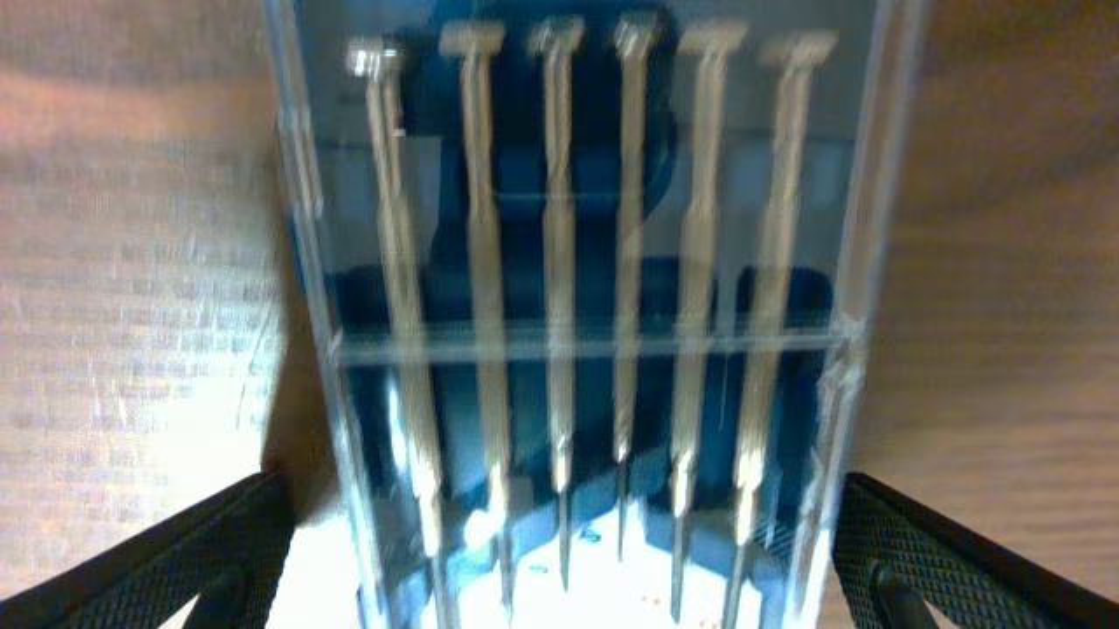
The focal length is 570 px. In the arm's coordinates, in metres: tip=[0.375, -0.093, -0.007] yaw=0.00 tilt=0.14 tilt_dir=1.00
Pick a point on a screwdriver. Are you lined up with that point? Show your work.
Screwdriver: at (798, 53)
Going straight down, the gripper lands at: (553, 520)
Error right in the picture ≈ 0.033 m
Error up in the picture ≈ 0.073 m
Picture right, in the arm's axes = (cos(yaw), sin(yaw)) = (cos(0.00), sin(0.00)) = (1.000, 0.000)
Picture up, in the arm's axes = (-sin(yaw), cos(yaw)) = (0.000, 1.000)
Move = error right × picture right + error up × picture up = 0.033 × (1.000, 0.000) + 0.073 × (0.000, 1.000) = (0.033, 0.073) m
Goal = tip + move = (0.375, -0.093) + (0.033, 0.073) = (0.408, -0.020) m
Distance to move = √(0.033² + 0.073²) = 0.080 m
Lined up (within 0.02 m)? 0.080 ≥ 0.02, so no
